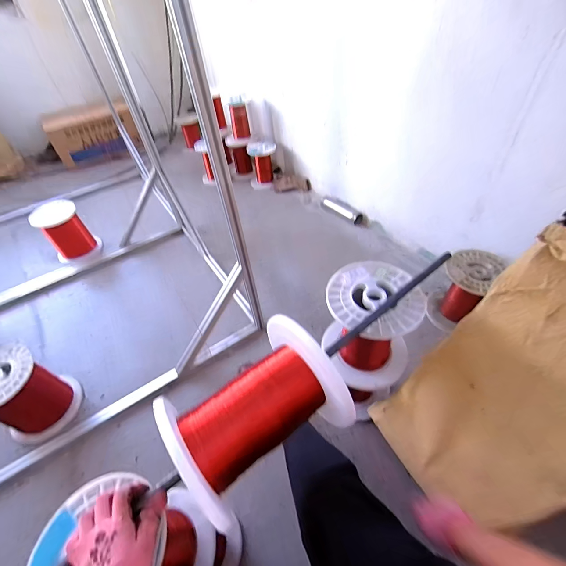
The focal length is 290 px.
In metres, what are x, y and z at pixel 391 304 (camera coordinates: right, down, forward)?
(0.215, 0.043, 0.585)

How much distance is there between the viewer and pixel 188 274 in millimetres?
1367

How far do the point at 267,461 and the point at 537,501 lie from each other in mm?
563

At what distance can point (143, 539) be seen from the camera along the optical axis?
358mm

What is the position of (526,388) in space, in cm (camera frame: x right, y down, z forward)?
(43.4, 18.8, 52.5)

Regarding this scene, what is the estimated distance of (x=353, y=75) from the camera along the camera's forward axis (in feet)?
3.826

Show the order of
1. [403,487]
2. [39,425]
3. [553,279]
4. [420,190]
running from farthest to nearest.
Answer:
[420,190], [39,425], [403,487], [553,279]

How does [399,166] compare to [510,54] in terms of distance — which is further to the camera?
[399,166]

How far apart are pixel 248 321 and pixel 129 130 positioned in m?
1.490

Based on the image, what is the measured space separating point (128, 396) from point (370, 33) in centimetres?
148.2

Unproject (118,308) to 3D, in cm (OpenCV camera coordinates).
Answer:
(-71.5, 10.9, 128.0)

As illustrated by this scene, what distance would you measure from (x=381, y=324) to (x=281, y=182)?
138.2cm

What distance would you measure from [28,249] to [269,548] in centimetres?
180.0

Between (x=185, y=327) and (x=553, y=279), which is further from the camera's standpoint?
(x=185, y=327)

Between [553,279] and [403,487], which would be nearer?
[553,279]

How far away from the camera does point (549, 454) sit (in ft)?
1.652

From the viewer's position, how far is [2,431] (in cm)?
94.0

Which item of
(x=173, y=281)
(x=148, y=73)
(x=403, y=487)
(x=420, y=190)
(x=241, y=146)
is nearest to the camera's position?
(x=403, y=487)

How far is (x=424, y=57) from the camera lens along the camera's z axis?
0.934 metres

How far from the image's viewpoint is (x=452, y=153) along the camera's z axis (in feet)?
3.238

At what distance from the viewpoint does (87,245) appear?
1474 millimetres

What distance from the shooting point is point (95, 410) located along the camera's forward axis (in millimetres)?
941

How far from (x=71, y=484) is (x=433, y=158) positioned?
1542 mm
